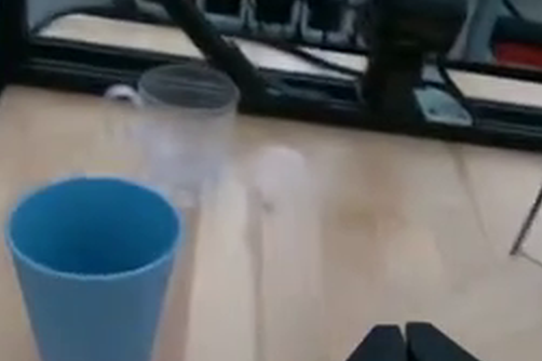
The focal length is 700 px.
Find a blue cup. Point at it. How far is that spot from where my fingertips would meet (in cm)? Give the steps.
Where the fingertips would meet: pixel (399, 352), depth ~ 10.9 cm
Blue cup: pixel (96, 225), depth ~ 37.0 cm
Ahead = object depth - fingertip depth = 37.0 - 10.9 = 26.1 cm
Right of the fingertips ~ -13.5 cm
Down from the fingertips ~ -2.2 cm
Distance = sqrt(ahead**2 + right**2 + down**2) = sqrt(26.1**2 + (-13.5)**2 + (-2.2)**2) = 29.5 cm
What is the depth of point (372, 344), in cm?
9.6
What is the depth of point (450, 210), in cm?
60.1
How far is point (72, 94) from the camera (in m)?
0.637
